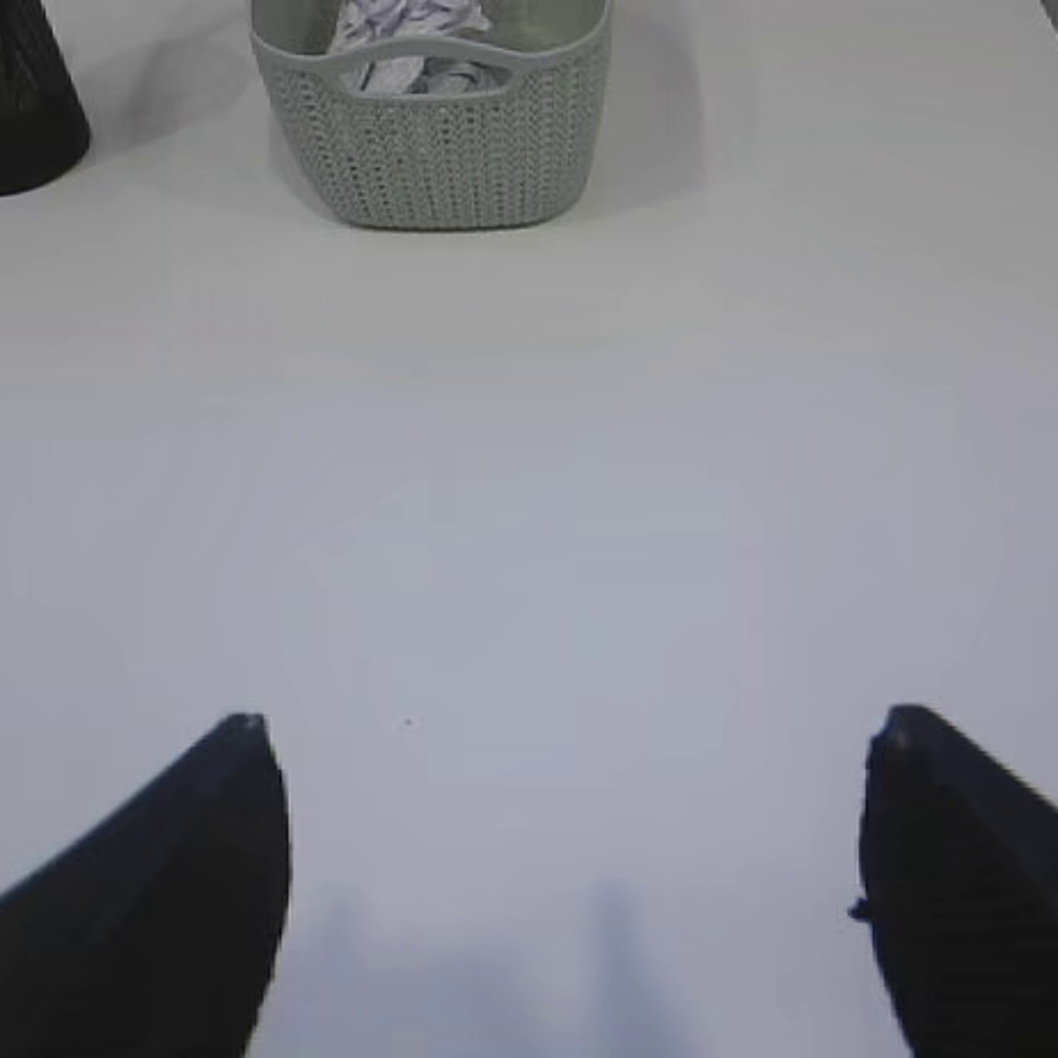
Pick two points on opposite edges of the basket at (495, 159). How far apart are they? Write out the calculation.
Real size ≈ 13.7 cm
Edge pixels: (278, 114), (598, 114)
Size in the image = 598 - 278 = 320 px
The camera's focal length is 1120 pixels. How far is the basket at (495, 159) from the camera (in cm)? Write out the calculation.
Distance = focal length × real size / size in the image = 1120 × 13.7 / 320 = 48.0 cm
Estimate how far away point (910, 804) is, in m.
0.104
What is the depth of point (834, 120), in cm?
56.8
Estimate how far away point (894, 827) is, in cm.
10.9
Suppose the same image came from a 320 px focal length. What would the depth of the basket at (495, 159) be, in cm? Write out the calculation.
Distance = focal length × real size / size in the image = 320 × 13.7 / 320 = 13.7 cm
